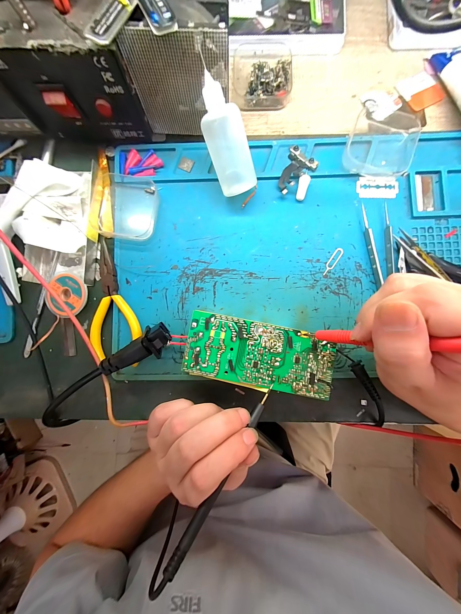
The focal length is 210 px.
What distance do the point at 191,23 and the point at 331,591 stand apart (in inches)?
17.69

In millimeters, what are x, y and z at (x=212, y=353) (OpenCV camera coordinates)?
(-17, 42, 194)

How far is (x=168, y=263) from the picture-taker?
0.22 meters

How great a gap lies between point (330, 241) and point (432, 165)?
13.4 centimetres

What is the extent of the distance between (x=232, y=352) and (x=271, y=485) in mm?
249

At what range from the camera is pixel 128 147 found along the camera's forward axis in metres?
0.23

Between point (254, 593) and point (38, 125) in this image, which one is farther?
point (38, 125)

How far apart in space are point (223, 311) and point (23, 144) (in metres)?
0.28

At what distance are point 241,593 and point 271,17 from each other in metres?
0.55

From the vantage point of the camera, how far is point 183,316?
22.0 cm

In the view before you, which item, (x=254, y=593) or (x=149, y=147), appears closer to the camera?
(x=254, y=593)

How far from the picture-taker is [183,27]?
0.476ft

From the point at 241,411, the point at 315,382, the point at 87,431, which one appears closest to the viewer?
the point at 241,411

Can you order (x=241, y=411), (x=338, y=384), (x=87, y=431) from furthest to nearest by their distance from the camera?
(x=87, y=431)
(x=338, y=384)
(x=241, y=411)

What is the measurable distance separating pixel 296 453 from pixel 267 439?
62 millimetres

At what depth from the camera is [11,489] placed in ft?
2.75

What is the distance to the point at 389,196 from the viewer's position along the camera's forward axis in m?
0.22

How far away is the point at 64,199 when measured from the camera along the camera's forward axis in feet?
0.70

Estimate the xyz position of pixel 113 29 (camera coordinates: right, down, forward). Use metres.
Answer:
(-0.078, -0.185, 0.142)

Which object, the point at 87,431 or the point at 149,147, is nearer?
the point at 149,147

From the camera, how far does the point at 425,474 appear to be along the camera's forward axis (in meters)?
0.85

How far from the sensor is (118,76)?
0.544ft

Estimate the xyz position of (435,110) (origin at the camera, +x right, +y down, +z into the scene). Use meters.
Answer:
(0.224, -0.214, 0.233)
